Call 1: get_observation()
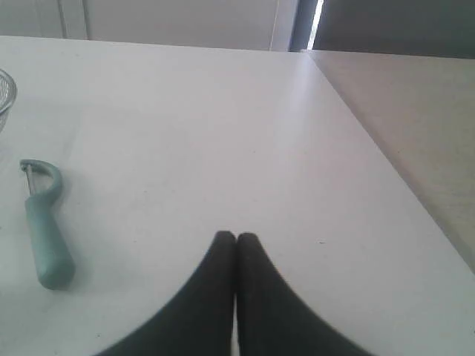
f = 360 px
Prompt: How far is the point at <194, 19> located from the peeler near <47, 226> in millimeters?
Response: 696

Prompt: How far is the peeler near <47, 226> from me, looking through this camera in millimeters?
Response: 307

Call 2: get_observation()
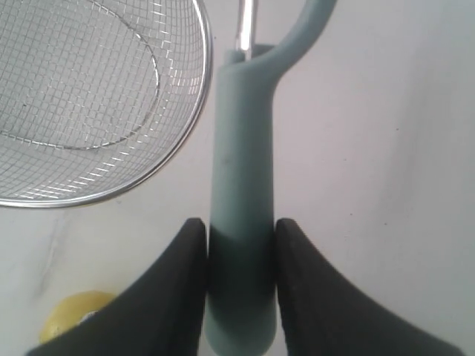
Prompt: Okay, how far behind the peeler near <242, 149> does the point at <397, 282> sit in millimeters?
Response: 171

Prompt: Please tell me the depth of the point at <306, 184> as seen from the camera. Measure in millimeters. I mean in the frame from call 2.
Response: 295

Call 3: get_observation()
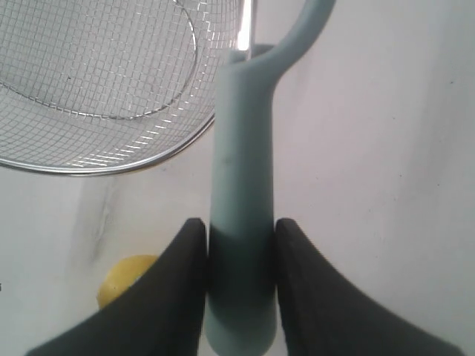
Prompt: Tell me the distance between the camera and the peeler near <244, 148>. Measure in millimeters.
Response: 113

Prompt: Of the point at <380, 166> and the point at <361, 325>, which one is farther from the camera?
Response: point at <380, 166>

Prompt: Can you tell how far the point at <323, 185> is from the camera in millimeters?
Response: 285

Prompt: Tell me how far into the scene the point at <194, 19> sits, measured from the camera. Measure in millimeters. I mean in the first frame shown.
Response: 879

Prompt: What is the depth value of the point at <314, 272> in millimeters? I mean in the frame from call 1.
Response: 303

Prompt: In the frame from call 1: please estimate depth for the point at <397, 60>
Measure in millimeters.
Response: 748

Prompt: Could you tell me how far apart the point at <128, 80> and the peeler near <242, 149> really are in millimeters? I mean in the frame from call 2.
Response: 218

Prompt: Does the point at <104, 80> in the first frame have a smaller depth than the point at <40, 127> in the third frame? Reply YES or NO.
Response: NO

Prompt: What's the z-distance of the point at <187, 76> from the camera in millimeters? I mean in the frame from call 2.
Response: 305

